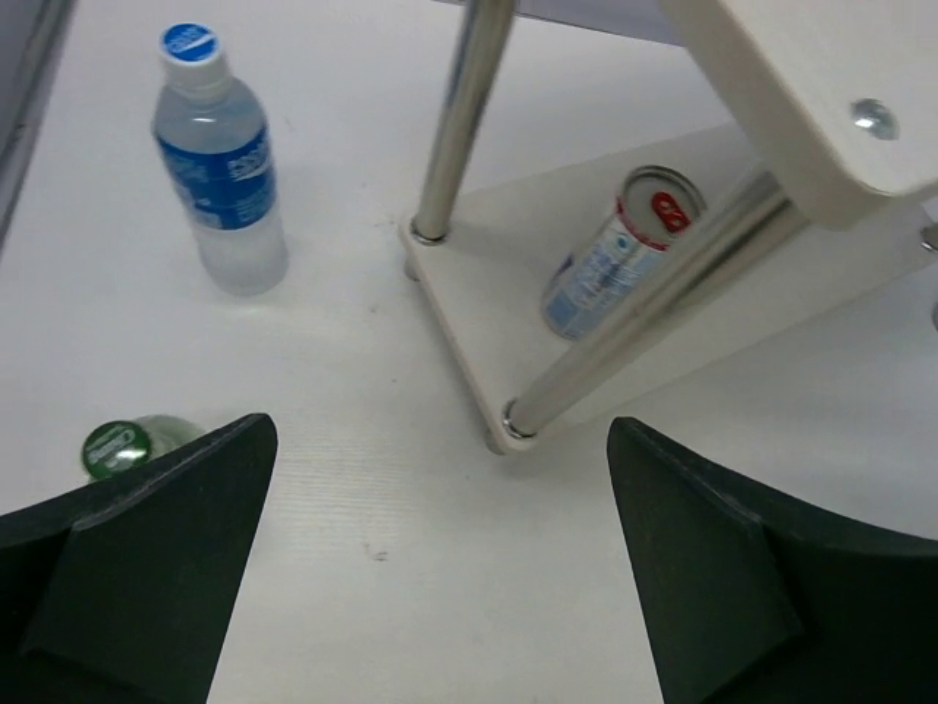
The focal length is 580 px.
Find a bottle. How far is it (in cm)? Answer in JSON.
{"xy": [210, 121], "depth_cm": 29.7}
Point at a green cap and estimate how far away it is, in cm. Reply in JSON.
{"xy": [119, 446], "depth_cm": 24.1}
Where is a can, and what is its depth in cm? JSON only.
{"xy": [660, 204], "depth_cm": 30.3}
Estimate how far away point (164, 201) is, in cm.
46.6
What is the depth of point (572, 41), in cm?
62.3
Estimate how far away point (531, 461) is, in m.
0.45
